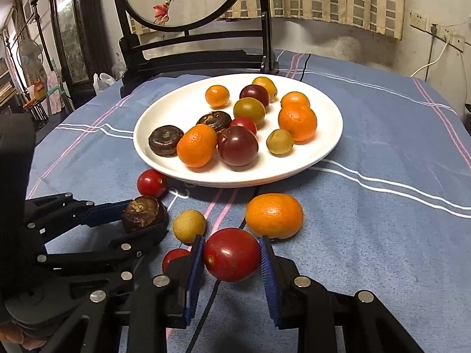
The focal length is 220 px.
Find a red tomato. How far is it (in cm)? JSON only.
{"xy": [231, 255], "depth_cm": 10.6}
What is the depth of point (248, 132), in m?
0.195
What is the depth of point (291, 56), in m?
0.475
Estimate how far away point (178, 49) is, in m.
1.077
